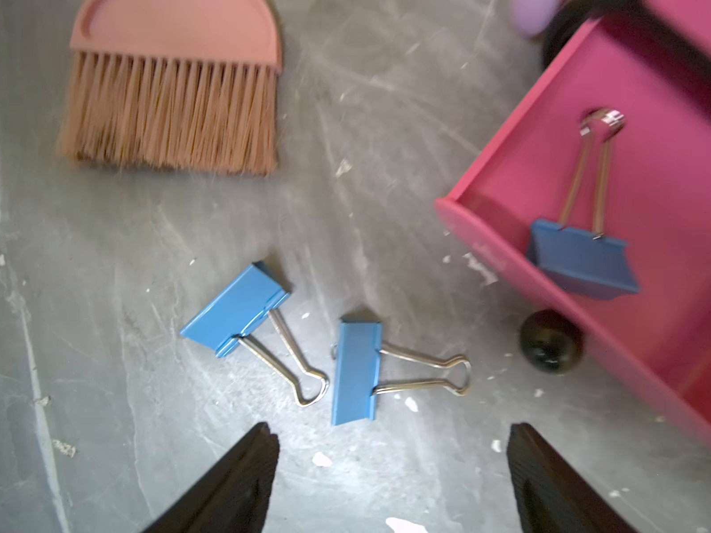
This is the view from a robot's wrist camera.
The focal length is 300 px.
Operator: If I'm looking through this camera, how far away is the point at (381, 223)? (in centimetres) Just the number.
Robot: 18.2
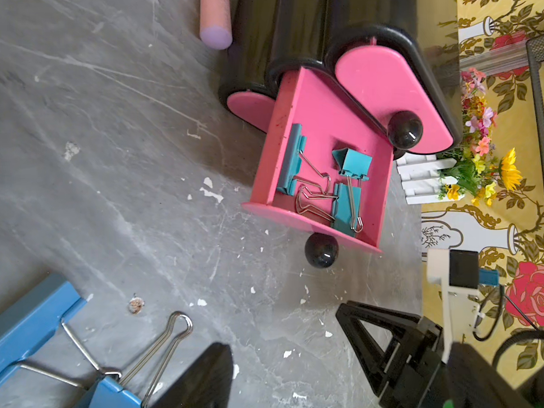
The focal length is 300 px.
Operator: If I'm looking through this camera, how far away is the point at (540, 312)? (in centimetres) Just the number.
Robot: 54.2
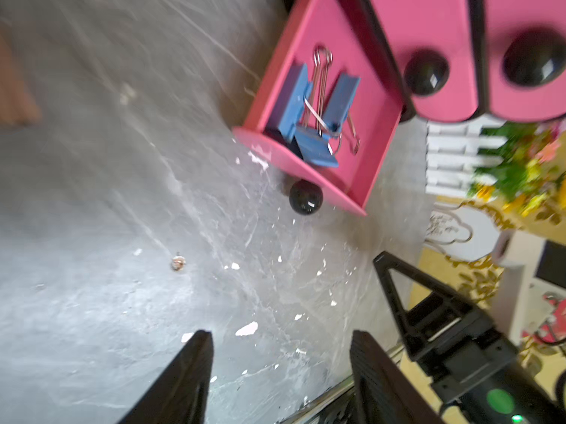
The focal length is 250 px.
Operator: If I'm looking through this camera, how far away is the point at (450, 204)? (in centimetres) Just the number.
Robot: 67.1
